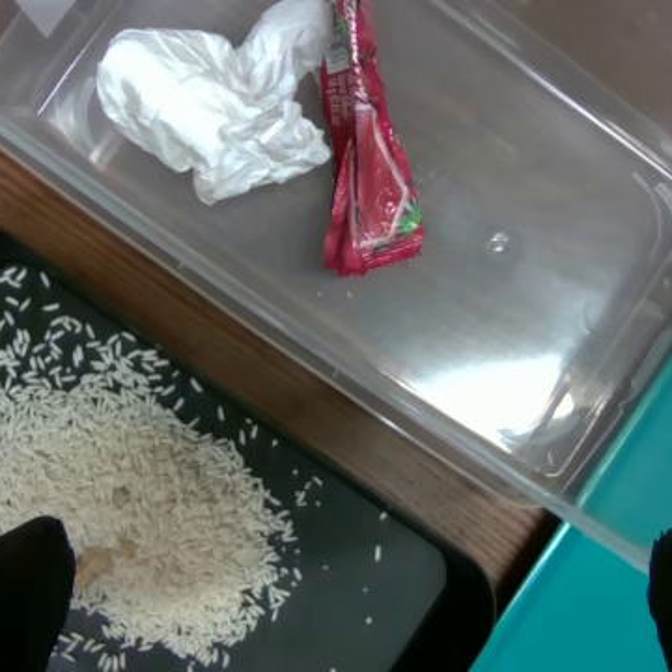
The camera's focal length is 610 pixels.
- What lateral correction lines the TCP up with the red wrapper? Reply in plain English.
- The horizontal offset in the image from the tool tip to the red wrapper is 0.005 m right.
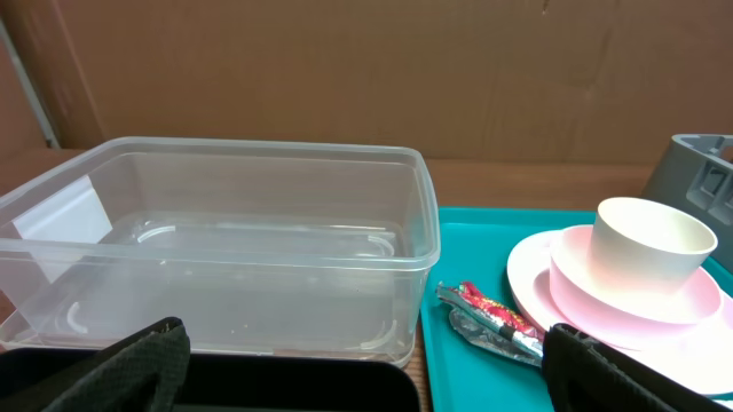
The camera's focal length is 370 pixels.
- What lateral correction lines the TCP up with the pale pink plate located at (693, 361)? Reply in plain English.
- The horizontal offset in the image from the tool tip to the pale pink plate located at (693, 361) is 0.238 m right.
